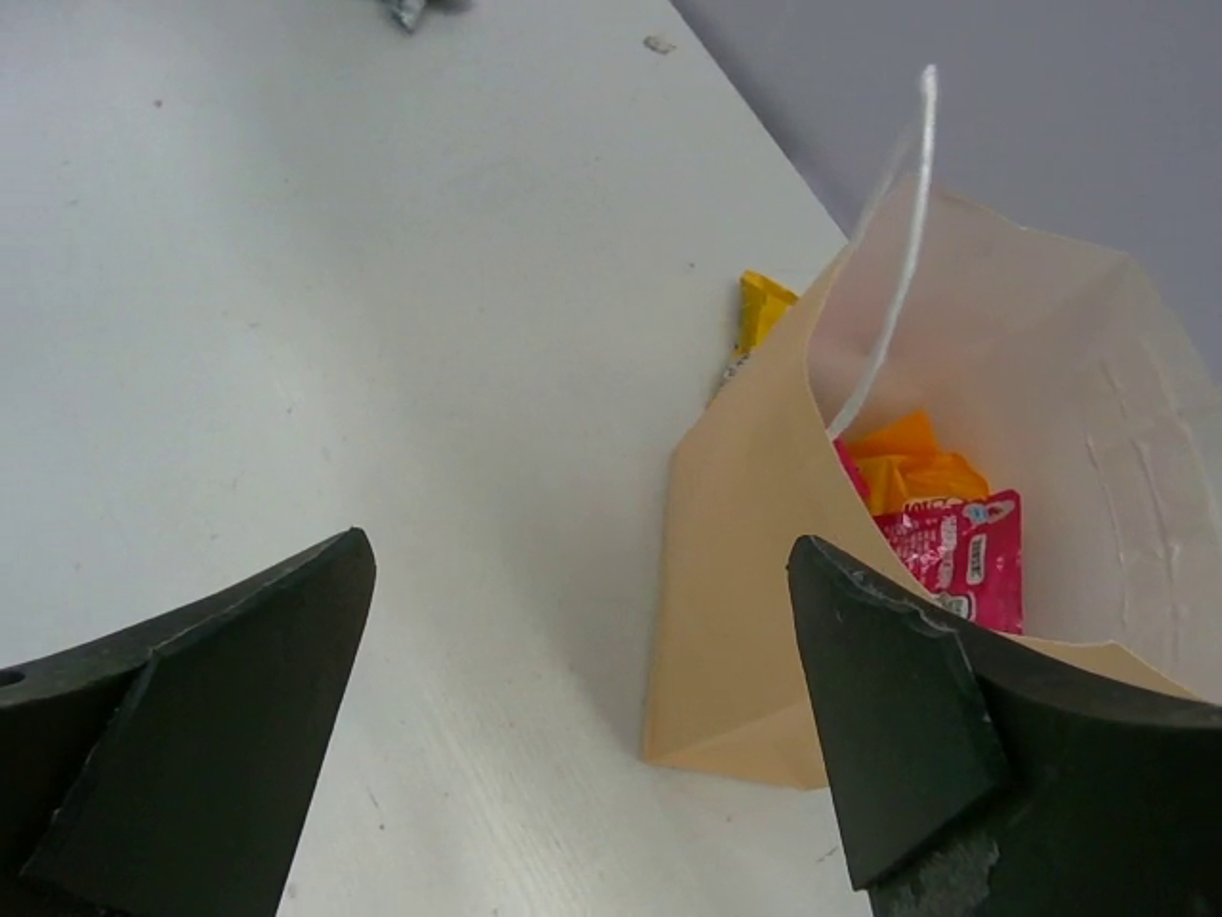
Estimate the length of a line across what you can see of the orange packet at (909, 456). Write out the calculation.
True span ≈ 4.7 cm
Edge pixels: (895, 421), (926, 499)
Span in pixels = √((926 - 895)² + (499 - 421)²) = 84 px
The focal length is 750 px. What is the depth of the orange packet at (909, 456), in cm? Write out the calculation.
Depth = focal length × true span / span in pixels = 750 × 4.7 / 84 = 42.0 cm
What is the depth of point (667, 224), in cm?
62.2
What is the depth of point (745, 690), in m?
0.320
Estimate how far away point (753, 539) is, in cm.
30.6
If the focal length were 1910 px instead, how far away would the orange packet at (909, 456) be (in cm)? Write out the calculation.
Depth = focal length × true span / span in pixels = 1910 × 4.7 / 84 = 106.9 cm
